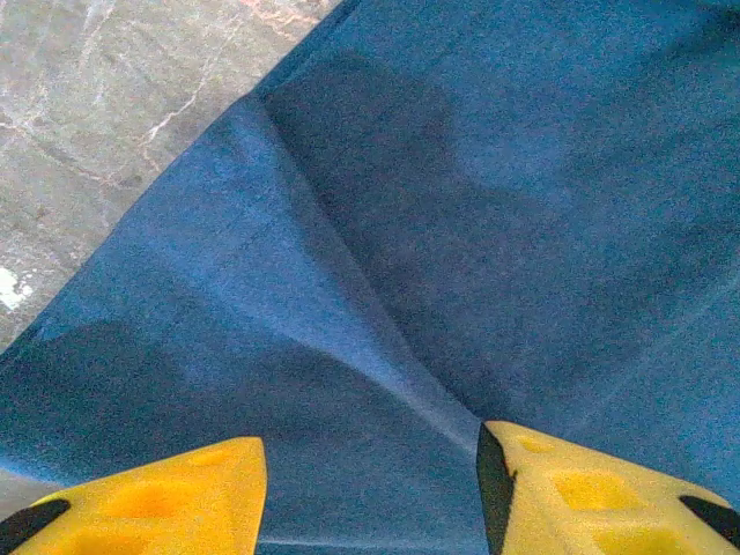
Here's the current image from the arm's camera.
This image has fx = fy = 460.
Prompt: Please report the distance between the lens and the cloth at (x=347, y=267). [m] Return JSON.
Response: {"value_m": 0.136}

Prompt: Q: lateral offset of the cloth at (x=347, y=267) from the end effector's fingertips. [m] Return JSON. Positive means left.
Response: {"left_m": 0.007}

